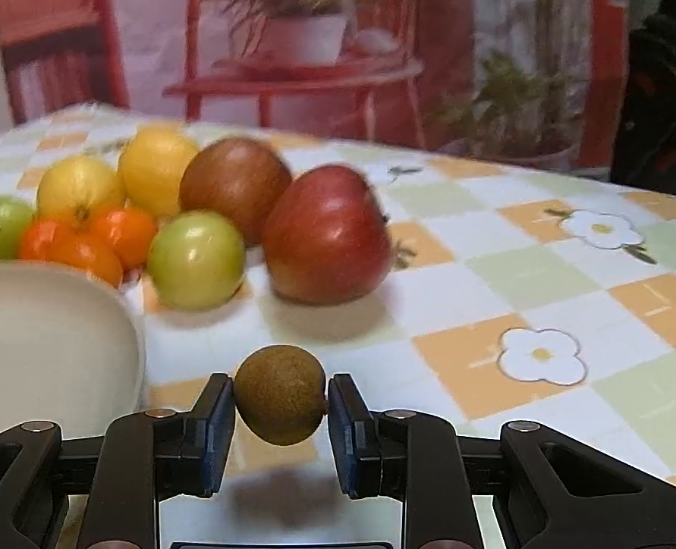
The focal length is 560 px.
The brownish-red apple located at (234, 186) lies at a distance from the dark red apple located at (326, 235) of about eight centimetres.
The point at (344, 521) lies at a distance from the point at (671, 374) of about fifteen centimetres.
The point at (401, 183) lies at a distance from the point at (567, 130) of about ninety centimetres.
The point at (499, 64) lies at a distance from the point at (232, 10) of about fifty-two centimetres.
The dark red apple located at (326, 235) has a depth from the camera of twenty-three centimetres.
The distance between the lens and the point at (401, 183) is forty-one centimetres.
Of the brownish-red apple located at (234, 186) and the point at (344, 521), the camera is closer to the point at (344, 521).
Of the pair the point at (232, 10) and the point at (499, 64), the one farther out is the point at (499, 64).
